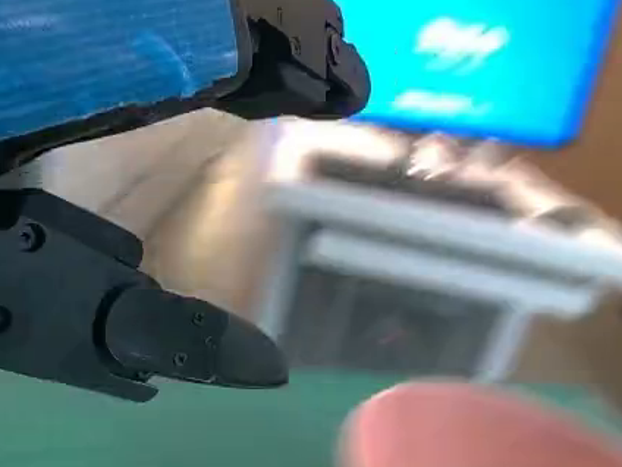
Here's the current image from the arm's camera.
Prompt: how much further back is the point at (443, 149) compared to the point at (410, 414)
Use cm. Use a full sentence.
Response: The front-to-back separation from the point at (410, 414) back to the point at (443, 149) is 81.5 centimetres.

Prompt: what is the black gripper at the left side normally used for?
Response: it's normally used for grasping and holding objects.

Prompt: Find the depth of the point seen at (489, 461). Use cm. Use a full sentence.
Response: From the look of it, the point seen at (489, 461) is 35.0 centimetres from the camera.

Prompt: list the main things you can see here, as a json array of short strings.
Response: ["black gripper fingers", "shiny blue surface", "bright blue screen-like panel", "blurry white frame with a dark middle", "green surface", "blurry pink object"]

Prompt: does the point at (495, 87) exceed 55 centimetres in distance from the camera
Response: yep

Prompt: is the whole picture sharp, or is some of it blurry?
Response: the gripper up close is fairly sharp, but the background is very blurry.

